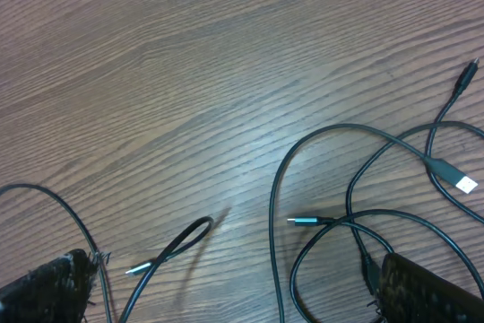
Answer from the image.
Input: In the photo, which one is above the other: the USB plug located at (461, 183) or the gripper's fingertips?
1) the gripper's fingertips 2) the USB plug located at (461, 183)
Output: 2
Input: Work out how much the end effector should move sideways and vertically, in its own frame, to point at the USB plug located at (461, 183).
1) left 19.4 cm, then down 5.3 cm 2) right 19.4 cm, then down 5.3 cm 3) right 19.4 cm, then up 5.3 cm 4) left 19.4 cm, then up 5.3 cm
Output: 2
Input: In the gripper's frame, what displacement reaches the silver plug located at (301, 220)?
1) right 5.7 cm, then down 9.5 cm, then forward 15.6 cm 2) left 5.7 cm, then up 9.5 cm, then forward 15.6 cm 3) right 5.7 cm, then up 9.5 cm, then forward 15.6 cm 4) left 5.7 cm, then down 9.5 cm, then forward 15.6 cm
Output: 1
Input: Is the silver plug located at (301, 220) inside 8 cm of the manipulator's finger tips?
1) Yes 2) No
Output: 2
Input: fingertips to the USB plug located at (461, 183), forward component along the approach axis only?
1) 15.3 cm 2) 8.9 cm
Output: 1
